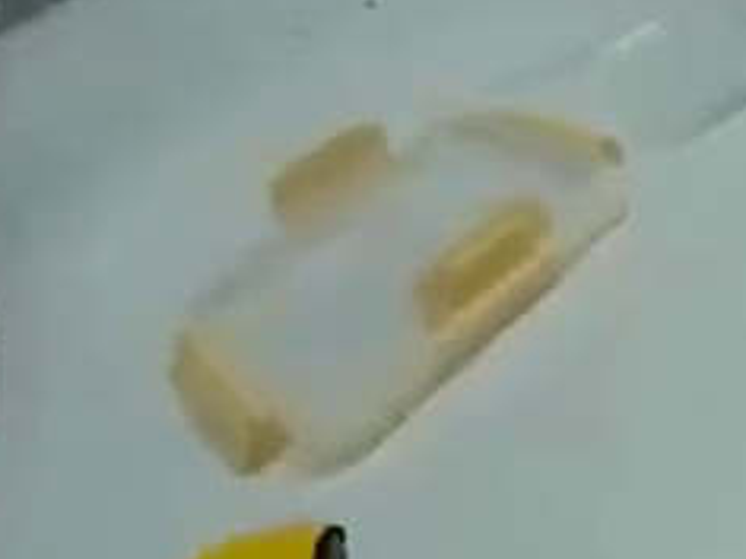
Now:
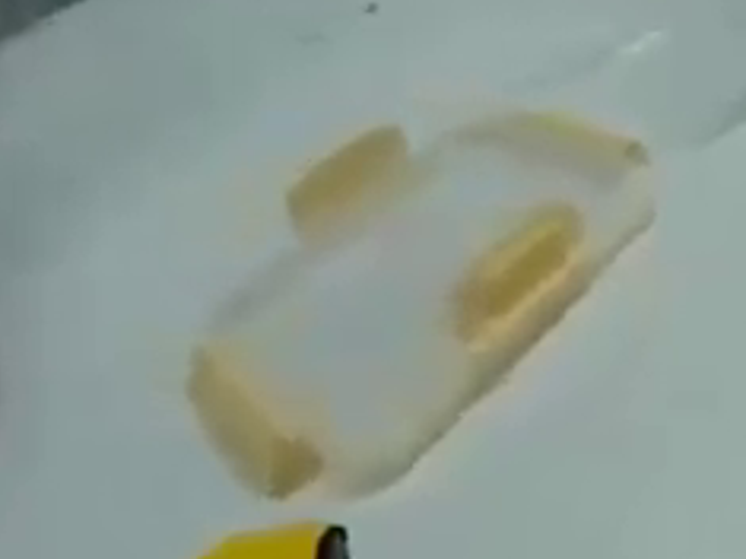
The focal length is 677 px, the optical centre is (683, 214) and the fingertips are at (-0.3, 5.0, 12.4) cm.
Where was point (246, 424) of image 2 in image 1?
[225, 408]
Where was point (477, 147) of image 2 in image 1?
[463, 142]
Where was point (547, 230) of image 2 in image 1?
[513, 224]
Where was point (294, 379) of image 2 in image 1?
[272, 365]
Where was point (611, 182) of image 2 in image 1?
[580, 179]
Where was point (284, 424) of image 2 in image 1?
[256, 405]
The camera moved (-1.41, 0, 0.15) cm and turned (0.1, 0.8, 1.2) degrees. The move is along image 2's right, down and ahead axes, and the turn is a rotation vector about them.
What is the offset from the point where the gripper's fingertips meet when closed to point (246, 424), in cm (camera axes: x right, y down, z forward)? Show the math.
In image 1: (225, 408)
Lens distortion: too large to triangulate
Depth by eye ≈ 17.0 cm
Right of the camera ≈ -13.5 cm
Down from the camera ≈ 6.5 cm
Offset = (right, down, depth) - fingertips = (-13.5, 6.5, 17.0) - (-0.3, 5.0, 12.4) = (-13.2, 1.5, 4.6) cm
Is that point where the fingertips would close? no
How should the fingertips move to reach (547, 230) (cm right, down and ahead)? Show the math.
In image 1: (513, 224)
Lens distortion: small
Without the rotation = (513, 224) rotated by (-0.1, -0.8, -1.2) degrees = (503, 229)
Disparity in x = 503 - 547 = -44 px
Pixels from centre = 503 - 683 = -180 px
Depth = (focal length · move right - pixels from centre · move ahead) / disparity = (677 · (-1.41) - (-180) · 0.15) / (-44) = (-954.57 - (-27)) / (-44) = -927.57 / (-44) = 21.1 cm
Right of the camera = (x - centre x) · depth / focal length = (547 - 683) · 21.1 / 677 = -4.2 cm
Down from the camera = (y - centre y) · depth / focal length = (230 - 214) · 21.1 / 677 = 0.5 cm
Offset = (right, down, depth) - fingertips = (-4.2, 0.5, 21.1) - (-0.3, 5.0, 12.4) = (-3.9, -4.5, 8.7) cm
Is that point where the fingertips would close? no
